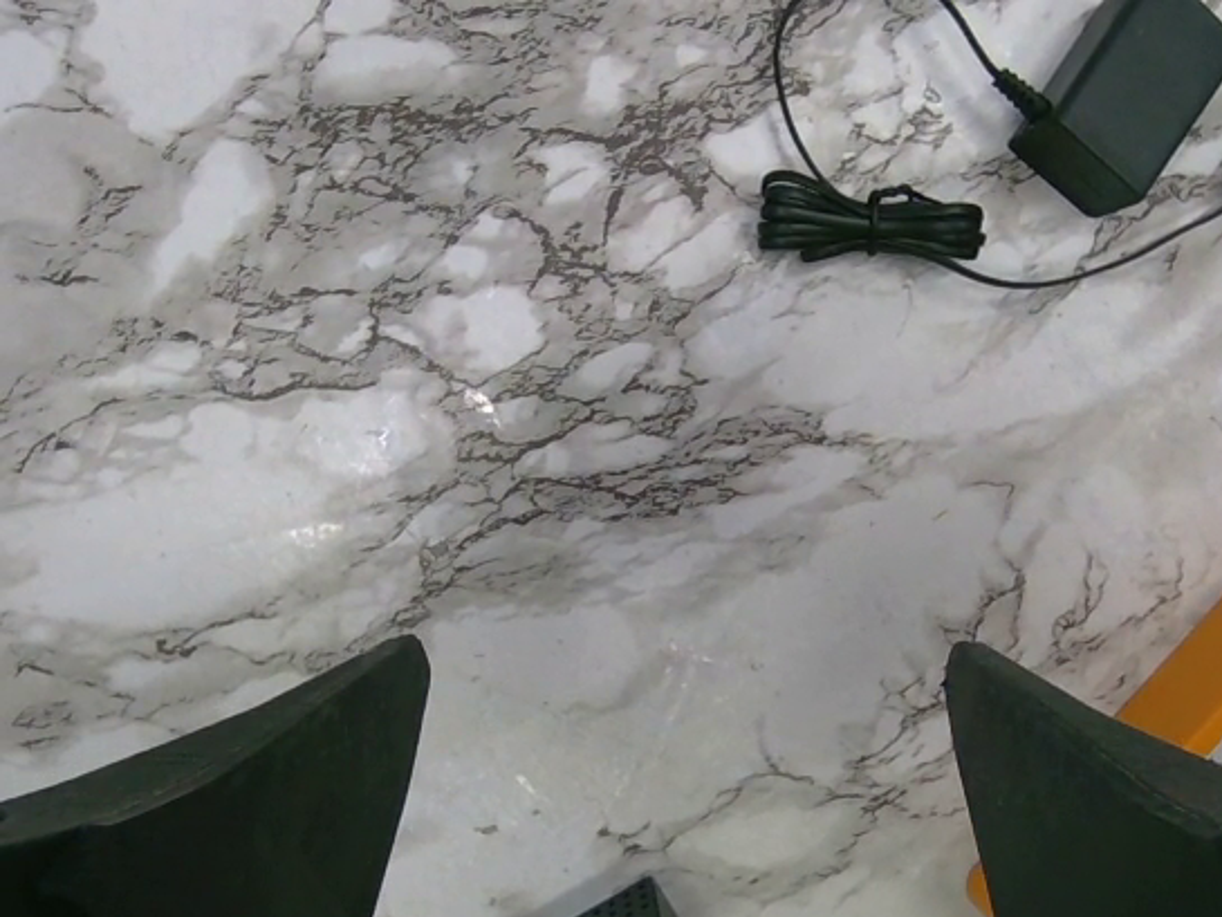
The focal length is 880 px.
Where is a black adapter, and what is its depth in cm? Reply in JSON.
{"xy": [1149, 61], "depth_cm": 22.5}
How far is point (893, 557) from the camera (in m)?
0.261
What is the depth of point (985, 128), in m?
0.246
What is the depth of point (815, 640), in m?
0.261
